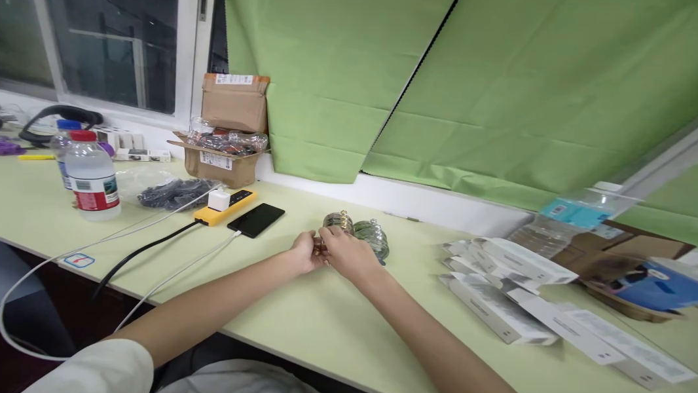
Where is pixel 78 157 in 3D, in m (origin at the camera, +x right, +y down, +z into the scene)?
(-0.432, -0.080, 0.208)

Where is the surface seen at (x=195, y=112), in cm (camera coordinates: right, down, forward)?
(-58.9, -43.9, 63.4)

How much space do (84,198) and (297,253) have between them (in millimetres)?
409

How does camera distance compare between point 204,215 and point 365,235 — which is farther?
point 365,235

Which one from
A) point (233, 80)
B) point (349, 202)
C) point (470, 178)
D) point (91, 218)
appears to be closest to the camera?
point (91, 218)

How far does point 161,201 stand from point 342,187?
0.557 m

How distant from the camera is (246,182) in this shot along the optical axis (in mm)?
612

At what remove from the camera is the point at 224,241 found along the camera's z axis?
379mm

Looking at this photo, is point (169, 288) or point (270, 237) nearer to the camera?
point (169, 288)

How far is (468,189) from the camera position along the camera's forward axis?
0.912m

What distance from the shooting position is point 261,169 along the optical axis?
691 mm

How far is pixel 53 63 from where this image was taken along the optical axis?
44.6 cm

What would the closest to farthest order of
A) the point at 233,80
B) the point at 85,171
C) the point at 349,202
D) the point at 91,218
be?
1. the point at 85,171
2. the point at 91,218
3. the point at 233,80
4. the point at 349,202

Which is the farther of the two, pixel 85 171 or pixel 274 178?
pixel 274 178

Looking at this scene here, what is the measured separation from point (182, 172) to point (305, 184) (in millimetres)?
433

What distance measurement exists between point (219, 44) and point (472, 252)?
1.297m

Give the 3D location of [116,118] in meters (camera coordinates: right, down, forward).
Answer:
(-0.940, -0.426, 0.561)

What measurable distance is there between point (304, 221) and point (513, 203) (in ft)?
2.490

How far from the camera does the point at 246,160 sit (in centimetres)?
54.6

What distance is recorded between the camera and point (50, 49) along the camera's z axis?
41.4 centimetres

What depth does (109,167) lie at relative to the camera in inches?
9.87

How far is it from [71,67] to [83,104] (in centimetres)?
20.7

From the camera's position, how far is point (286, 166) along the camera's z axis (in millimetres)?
676
